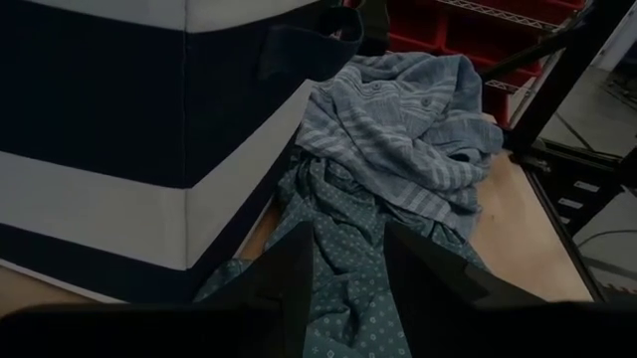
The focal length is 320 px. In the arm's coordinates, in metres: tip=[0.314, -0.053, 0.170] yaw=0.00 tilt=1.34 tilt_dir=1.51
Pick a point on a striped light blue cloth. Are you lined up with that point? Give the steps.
Striped light blue cloth: pixel (394, 122)
Where the gripper would land if it went straight down: below the picture
Offset right in the picture: about 0.099 m
Offset up in the picture: about 0.291 m
Picture right, in the arm's axes = (cos(yaw), sin(yaw)) = (cos(0.00), sin(0.00)) = (1.000, 0.000)
Picture up, in the arm's axes = (-sin(yaw), cos(yaw)) = (0.000, 1.000)
Move = offset right * picture right + offset up * picture up = 0.099 * (1.000, 0.000) + 0.291 * (0.000, 1.000) = (0.099, 0.291) m
Goal = tip + move = (0.314, -0.053) + (0.099, 0.291) = (0.413, 0.238) m
Length of the move = sqrt(0.099^2 + 0.291^2) = 0.307 m
Lined up (within 0.02 m)? 0.307 >= 0.02, so no
